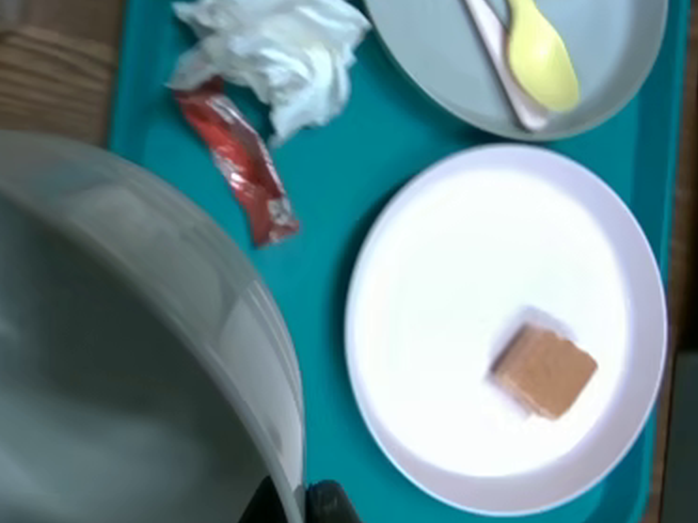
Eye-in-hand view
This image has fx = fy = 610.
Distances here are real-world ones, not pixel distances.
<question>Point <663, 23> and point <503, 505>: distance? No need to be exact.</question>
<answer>My estimate is 276 mm.</answer>
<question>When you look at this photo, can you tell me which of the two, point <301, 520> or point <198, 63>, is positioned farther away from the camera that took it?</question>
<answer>Farther: point <198, 63></answer>
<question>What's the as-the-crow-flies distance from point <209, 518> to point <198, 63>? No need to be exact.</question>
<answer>I'd say 192 mm.</answer>
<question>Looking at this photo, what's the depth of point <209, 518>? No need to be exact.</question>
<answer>Roughly 129 mm.</answer>
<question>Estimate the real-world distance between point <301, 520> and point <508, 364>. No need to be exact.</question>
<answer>About 260 mm.</answer>
